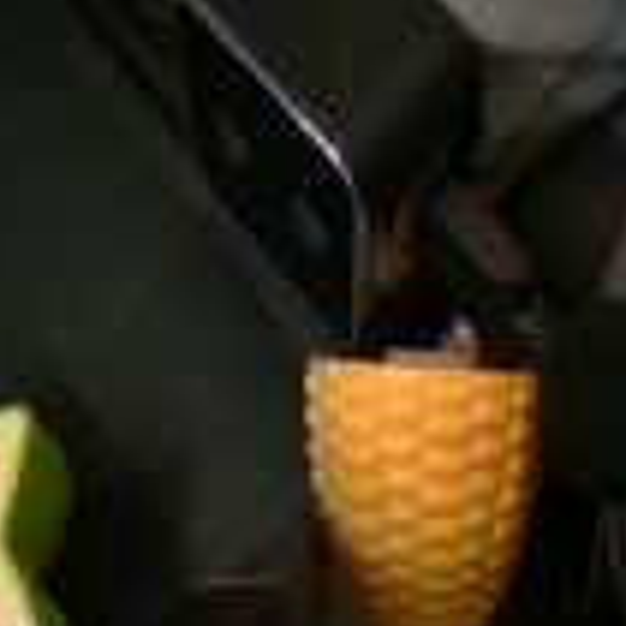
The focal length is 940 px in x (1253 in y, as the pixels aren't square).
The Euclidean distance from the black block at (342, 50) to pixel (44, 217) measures 86 mm.
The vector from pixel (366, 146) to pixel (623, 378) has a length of 47 mm.
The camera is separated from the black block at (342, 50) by 144 mm.
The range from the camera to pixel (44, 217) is 205 mm.
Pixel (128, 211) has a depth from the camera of 201 mm.
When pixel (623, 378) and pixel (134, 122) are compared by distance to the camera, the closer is pixel (623, 378).
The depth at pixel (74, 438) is 192 mm.
